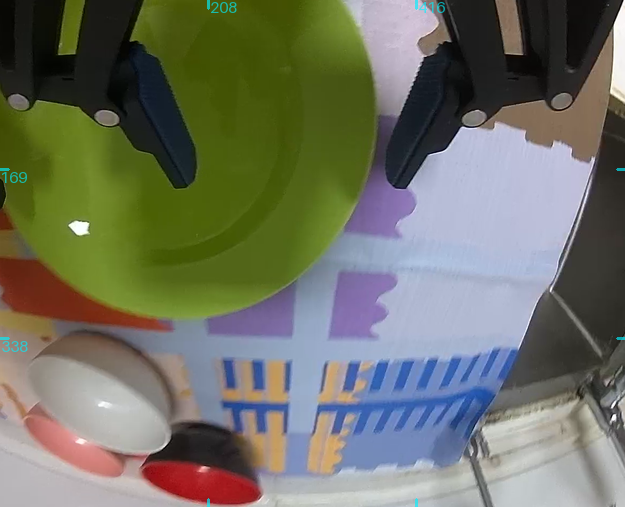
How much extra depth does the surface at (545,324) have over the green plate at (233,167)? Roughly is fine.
4 inches
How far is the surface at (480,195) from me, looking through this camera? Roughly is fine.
7 inches
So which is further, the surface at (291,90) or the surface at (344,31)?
the surface at (291,90)
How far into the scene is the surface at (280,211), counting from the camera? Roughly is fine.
6 inches
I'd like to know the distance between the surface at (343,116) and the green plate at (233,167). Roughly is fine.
2 inches
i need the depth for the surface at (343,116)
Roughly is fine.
5 inches
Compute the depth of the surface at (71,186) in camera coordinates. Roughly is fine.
6 inches
